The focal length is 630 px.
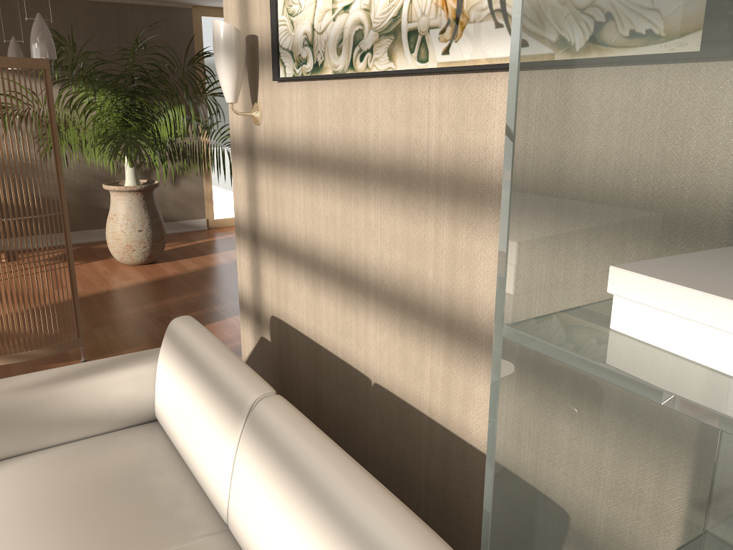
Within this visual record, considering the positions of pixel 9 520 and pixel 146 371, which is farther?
pixel 146 371

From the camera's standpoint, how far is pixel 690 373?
0.39m

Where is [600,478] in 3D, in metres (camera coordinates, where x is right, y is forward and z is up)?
(0.22, 0.59, -0.19)

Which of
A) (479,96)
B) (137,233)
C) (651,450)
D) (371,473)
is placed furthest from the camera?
(137,233)

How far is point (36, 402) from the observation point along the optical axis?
1974 millimetres

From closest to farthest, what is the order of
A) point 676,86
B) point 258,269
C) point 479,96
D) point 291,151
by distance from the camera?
point 676,86 → point 479,96 → point 291,151 → point 258,269

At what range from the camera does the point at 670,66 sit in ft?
1.67

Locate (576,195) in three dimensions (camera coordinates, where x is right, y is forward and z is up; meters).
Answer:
(0.16, 0.48, 0.06)

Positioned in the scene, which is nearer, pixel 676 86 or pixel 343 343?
pixel 676 86

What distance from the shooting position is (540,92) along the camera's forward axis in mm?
440

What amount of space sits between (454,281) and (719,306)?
1.12 m

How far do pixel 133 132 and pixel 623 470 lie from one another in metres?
5.25

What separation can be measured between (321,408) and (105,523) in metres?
0.80

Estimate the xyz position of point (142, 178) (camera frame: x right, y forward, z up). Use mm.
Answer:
(-2407, 6831, 1036)

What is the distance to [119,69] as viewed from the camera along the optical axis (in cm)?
646

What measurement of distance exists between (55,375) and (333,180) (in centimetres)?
111

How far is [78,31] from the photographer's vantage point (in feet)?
20.3

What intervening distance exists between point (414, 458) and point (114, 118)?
464 cm

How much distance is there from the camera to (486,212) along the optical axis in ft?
4.52

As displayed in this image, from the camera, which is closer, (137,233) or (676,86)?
(676,86)

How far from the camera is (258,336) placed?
2647 mm

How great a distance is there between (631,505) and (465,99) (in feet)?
3.18

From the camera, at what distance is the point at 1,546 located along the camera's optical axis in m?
1.55
